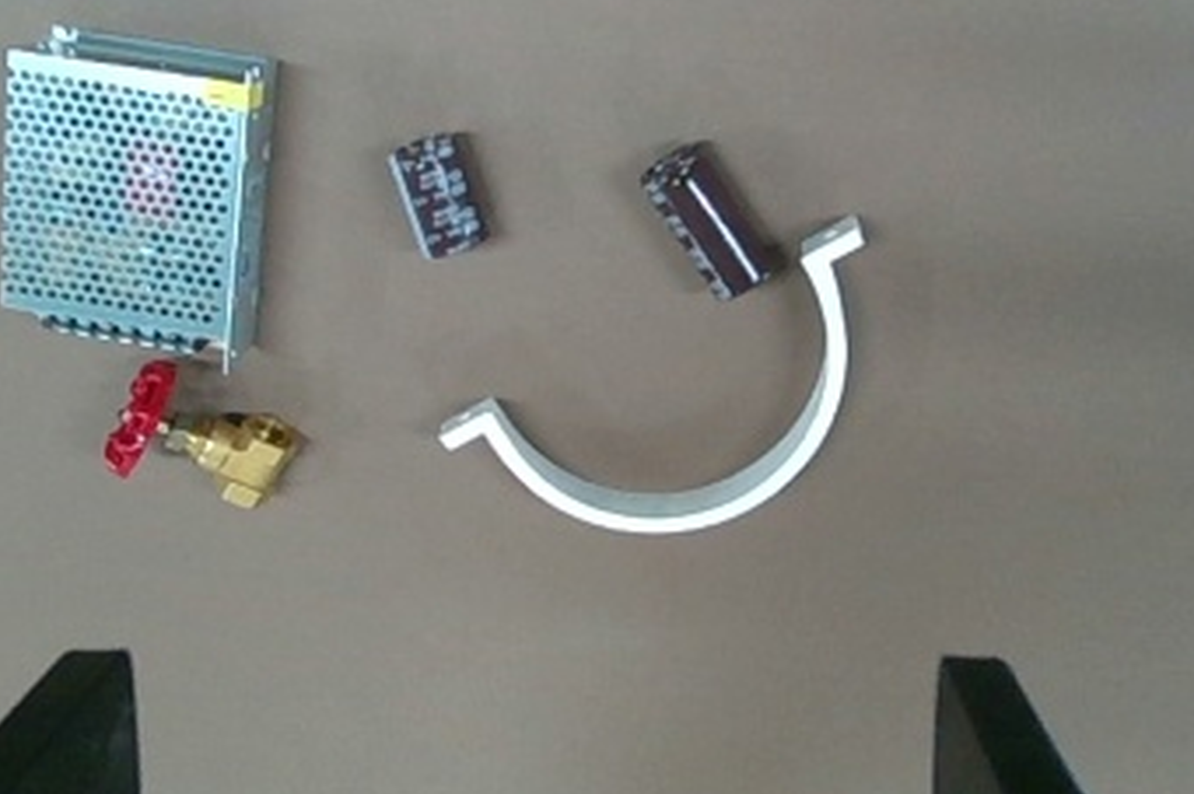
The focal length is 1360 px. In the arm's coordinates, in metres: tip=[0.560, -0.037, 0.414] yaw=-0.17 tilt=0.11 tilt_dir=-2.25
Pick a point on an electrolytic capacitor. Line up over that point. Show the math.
Electrolytic capacitor: pixel (709, 222)
Spot straight below the gripper: (649, 189)
Gap right in the image ≈ 0.024 m
Gap up in the image ≈ -0.013 m
Image right, in the arm's axes = (cos(yaw), sin(yaw)) = (cos(-0.17), sin(-0.17)) = (0.986, -0.169)
Image up, in the arm's axes = (-sin(yaw), cos(yaw)) = (0.169, 0.986)
Move = gap right * image right + gap up * image up = 0.024 * (0.986, -0.169) + (-0.013) * (0.169, 0.986) = (0.021, -0.017) m
Target = tip + move = (0.560, -0.037) + (0.021, -0.017) = (0.581, -0.054) m
Length of the move = sqrt(0.021^2 + (-0.017)^2) = 0.027 m
Lined up before moving (within 0.02 m)? 0.027 >= 0.02, so no
